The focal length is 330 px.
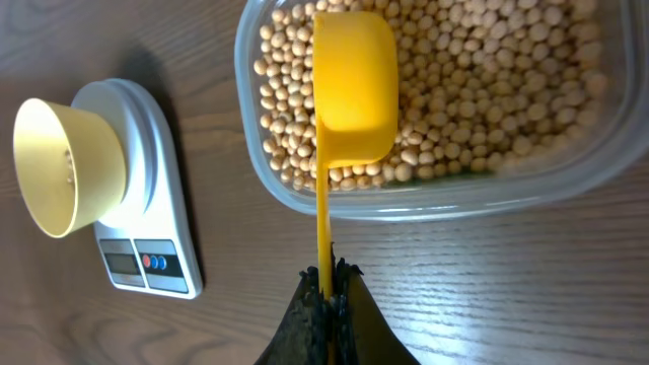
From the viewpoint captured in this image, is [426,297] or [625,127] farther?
[426,297]

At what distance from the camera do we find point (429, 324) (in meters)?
0.21

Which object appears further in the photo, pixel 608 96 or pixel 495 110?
pixel 495 110

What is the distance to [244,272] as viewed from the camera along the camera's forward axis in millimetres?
287

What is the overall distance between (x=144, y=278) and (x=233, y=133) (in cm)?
19.4

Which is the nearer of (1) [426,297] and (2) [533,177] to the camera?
(2) [533,177]

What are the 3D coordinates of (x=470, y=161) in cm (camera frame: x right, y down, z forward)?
(6.2, -0.8, 13.7)

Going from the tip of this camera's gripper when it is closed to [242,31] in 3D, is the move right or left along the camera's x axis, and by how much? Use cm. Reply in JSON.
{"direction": "left", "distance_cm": 3.8}

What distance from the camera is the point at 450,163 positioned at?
0.14m

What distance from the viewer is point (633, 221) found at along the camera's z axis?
15.1cm

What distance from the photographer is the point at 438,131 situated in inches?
5.63

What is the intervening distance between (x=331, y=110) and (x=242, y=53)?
7.2 cm

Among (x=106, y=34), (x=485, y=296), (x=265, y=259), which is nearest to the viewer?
(x=485, y=296)

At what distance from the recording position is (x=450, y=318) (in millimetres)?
200

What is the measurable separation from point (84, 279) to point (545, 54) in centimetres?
56.0

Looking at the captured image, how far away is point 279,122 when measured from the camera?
0.530ft

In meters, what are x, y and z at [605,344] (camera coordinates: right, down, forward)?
(0.141, 0.081, 0.162)

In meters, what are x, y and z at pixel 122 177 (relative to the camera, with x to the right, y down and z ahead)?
(-0.175, -0.002, 0.288)

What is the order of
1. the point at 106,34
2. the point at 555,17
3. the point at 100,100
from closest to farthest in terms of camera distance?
the point at 555,17 → the point at 100,100 → the point at 106,34

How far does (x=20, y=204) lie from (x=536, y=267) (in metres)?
0.71

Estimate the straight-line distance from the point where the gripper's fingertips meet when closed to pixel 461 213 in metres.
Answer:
0.07

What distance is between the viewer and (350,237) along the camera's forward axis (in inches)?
9.01

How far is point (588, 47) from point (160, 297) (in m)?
0.41

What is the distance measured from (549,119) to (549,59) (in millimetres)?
23

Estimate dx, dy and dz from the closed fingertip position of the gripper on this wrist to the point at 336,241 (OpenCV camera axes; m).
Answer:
(0.011, 0.009, 0.140)

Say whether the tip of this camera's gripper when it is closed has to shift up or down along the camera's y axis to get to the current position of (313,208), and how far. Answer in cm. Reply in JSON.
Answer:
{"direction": "up", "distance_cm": 2.2}

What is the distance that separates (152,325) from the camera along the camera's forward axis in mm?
378
